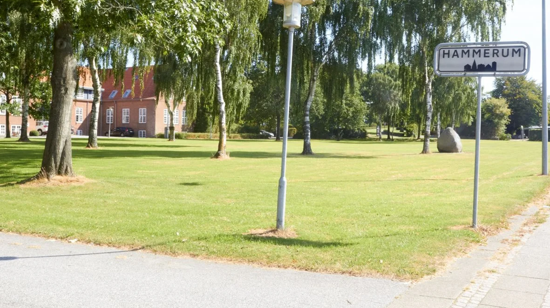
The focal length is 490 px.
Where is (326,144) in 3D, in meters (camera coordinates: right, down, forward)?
(5.81, -1.07, 55.65)

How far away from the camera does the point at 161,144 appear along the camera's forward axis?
1754 inches

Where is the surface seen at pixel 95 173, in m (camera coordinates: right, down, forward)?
(-5.92, 0.64, 16.31)

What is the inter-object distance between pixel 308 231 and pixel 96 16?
25.1ft

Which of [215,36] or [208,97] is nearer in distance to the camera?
[215,36]

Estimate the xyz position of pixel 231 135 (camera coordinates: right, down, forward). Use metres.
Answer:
(-6.17, -2.62, 70.51)

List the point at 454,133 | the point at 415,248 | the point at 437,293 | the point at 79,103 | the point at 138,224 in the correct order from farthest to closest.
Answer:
the point at 79,103 → the point at 454,133 → the point at 138,224 → the point at 415,248 → the point at 437,293

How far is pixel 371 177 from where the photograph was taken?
17.9m

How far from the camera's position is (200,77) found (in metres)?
29.0

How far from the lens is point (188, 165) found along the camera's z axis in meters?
21.0

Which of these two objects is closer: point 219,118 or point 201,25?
point 201,25

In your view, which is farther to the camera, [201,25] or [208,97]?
[208,97]

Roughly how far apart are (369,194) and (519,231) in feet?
15.7

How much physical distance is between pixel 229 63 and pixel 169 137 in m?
30.3

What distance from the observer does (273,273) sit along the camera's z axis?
580 centimetres

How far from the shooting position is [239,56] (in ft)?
85.0

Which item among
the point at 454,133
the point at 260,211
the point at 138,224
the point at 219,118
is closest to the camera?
the point at 138,224

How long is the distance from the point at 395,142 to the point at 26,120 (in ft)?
157

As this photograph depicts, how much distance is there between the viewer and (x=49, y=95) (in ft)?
153

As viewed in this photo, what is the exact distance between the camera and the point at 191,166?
2052 centimetres

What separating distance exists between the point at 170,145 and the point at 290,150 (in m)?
11.1

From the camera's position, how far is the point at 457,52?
821 cm

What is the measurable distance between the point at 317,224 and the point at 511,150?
132 ft
